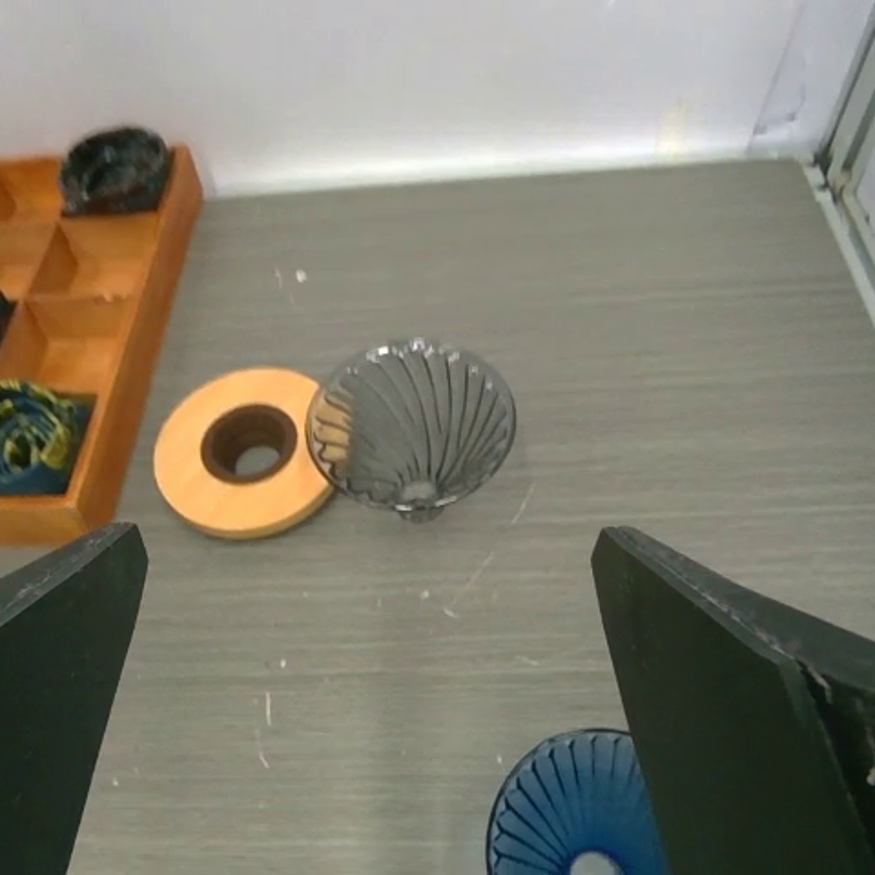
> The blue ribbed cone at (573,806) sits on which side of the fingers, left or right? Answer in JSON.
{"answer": "right"}
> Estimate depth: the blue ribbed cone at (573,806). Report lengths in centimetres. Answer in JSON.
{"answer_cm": 33.1}
